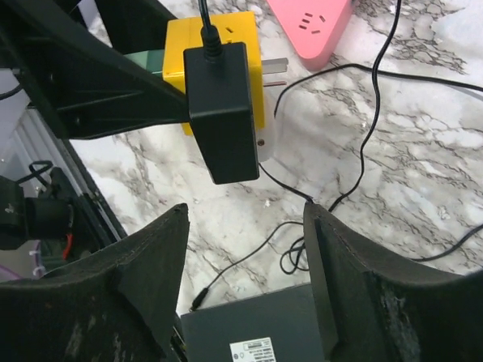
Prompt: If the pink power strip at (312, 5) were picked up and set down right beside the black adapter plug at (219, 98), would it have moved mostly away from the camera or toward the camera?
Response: Toward the camera.

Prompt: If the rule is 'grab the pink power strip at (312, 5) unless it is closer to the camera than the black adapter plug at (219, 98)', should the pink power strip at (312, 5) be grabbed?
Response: Yes.

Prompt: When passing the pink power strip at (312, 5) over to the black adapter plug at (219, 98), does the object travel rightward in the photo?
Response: No.

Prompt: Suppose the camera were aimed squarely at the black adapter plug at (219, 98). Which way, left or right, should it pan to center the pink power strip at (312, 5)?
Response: Right.

